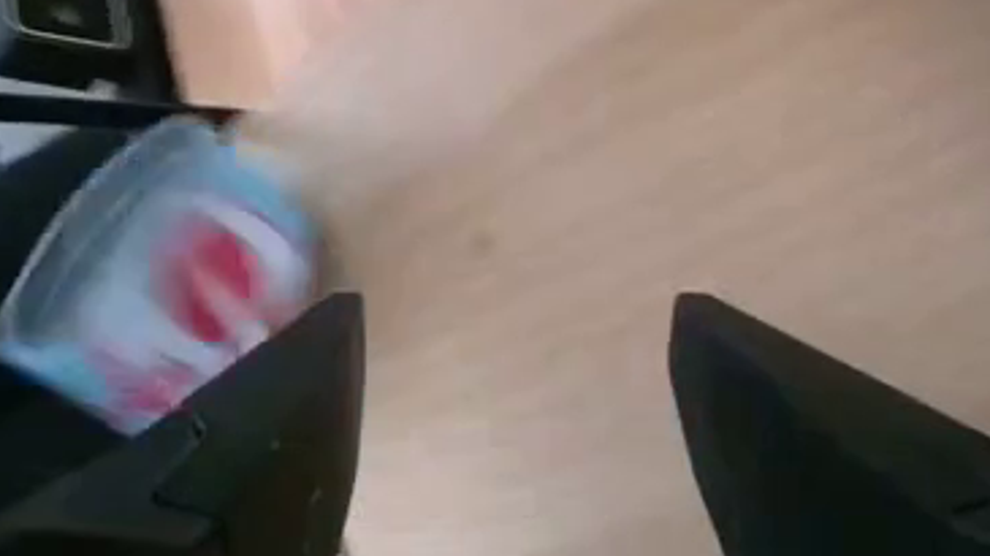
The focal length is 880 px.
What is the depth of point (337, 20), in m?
0.28
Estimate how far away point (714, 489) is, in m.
0.09
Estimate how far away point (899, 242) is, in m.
0.13
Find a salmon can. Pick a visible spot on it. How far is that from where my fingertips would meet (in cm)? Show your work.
Where the fingertips would meet: at (532, 324), depth ≈ 10.9 cm
Salmon can: at (166, 278), depth ≈ 19.5 cm
Forward = object depth − fingertip depth = 19.5 − 10.9 = 8.6 cm
Right of the fingertips ≈ -7.3 cm
Down from the fingertips ≈ 0.4 cm
Straight-line distance = √(forward² + right² + down²) = √(8.6² + (-7.3)² + 0.4²) = 11.3 cm
